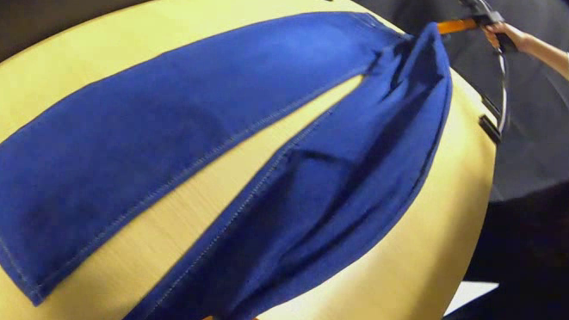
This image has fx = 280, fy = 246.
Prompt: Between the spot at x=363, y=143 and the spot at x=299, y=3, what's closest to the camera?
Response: The spot at x=363, y=143

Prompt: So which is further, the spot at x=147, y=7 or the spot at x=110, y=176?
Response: The spot at x=147, y=7

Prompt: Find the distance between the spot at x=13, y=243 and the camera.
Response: Around 0.149 metres

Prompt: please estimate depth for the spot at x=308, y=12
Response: Around 0.582 metres

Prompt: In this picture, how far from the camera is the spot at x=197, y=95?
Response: Around 0.315 metres

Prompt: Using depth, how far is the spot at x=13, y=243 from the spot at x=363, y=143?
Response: Around 0.407 metres

